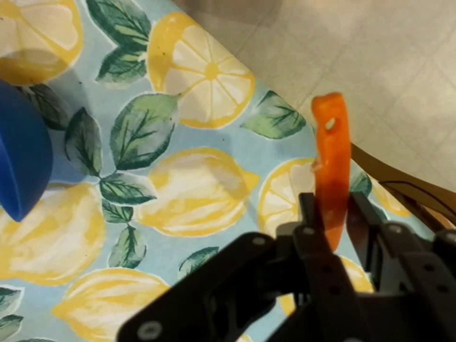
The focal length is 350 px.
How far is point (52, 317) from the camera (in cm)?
25.9
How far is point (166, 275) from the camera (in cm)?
27.0
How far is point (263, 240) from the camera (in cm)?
12.0
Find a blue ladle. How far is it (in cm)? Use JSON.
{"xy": [16, 137], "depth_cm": 17.2}
